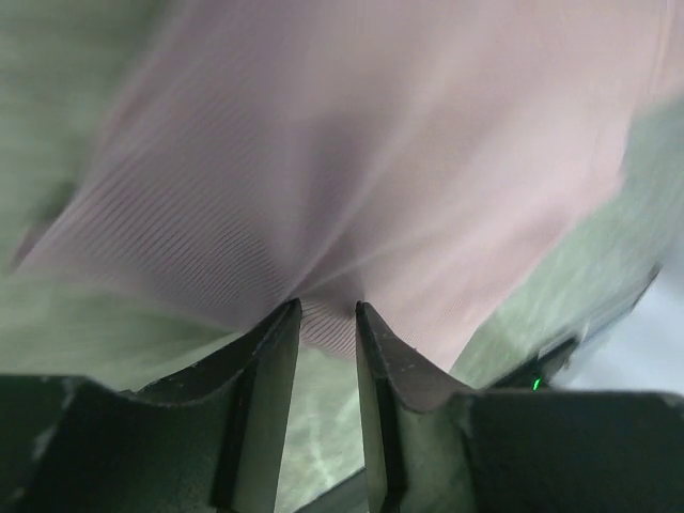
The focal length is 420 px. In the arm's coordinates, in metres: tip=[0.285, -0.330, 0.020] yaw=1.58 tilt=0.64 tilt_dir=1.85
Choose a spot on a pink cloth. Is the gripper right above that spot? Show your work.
Pink cloth: at (392, 154)
Going straight down, the gripper lands at: (309, 292)
Offset right in the image ≈ 0.033 m
Offset up in the image ≈ 0.048 m
Image right, in the arm's axes = (cos(yaw), sin(yaw)) = (cos(1.58), sin(1.58)) = (-0.009, 1.000)
Image up, in the arm's axes = (-sin(yaw), cos(yaw)) = (-1.000, -0.009)
Move = offset right × image right + offset up × image up = 0.033 × (-0.009, 1.000) + 0.048 × (-1.000, -0.009) = (-0.048, 0.033) m
Target = tip + move = (0.285, -0.330) + (-0.048, 0.033) = (0.237, -0.297) m
Length of the move = √((-0.048)² + 0.033²) = 0.058 m
Lined up (within 0.02 m)? 0.058 ≥ 0.02, so no
